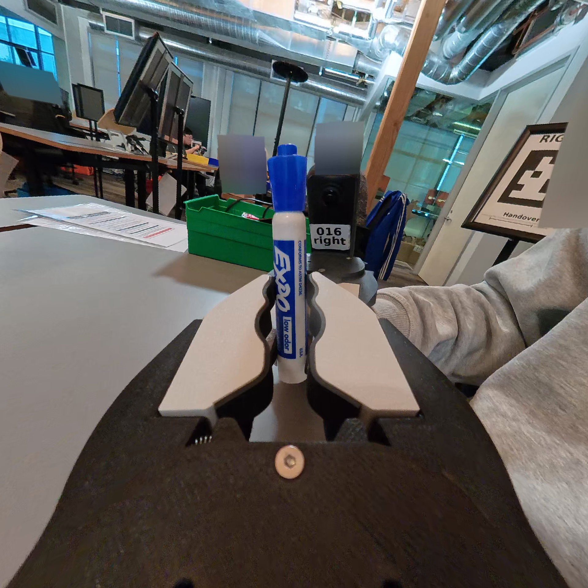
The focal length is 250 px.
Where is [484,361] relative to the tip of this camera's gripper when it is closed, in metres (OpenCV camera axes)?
(0.253, 0.099, 0.181)

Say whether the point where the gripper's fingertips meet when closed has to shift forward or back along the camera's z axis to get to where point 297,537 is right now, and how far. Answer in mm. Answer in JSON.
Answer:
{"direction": "back", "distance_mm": 103}

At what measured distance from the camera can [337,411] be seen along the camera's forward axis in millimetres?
69

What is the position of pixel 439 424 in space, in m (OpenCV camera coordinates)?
(0.035, 0.032, 0.060)

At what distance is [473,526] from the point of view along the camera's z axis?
0.137 feet

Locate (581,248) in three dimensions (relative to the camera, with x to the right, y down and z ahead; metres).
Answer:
(0.290, -0.046, 0.249)

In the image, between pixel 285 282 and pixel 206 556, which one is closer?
pixel 206 556

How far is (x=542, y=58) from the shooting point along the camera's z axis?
239.8 centimetres

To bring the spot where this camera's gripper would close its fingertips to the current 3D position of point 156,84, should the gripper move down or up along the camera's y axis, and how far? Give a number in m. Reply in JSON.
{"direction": "up", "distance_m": 0.836}

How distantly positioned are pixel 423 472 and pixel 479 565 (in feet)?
0.042

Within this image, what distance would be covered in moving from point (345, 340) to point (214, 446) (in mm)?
49

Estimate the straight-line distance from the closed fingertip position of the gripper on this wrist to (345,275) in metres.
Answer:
0.080

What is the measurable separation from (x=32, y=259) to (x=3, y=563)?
37.8 cm

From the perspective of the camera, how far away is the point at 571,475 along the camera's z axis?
0.583ft

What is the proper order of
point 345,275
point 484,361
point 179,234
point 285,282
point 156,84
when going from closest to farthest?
point 285,282, point 345,275, point 484,361, point 179,234, point 156,84

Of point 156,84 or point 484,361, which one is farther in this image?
point 156,84

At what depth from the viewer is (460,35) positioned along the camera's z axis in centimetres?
261.4

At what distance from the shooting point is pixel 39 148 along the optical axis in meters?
1.863

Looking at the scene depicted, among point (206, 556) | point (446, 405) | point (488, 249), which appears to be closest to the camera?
point (206, 556)

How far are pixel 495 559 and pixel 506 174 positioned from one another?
3.144ft

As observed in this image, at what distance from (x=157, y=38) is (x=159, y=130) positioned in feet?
1.395

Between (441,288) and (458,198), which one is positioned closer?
(441,288)

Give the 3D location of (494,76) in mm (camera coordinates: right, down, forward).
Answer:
(2529, -2745, 3108)

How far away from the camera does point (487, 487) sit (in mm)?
49

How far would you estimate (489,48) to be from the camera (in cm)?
256.5

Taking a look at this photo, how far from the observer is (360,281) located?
0.671 feet
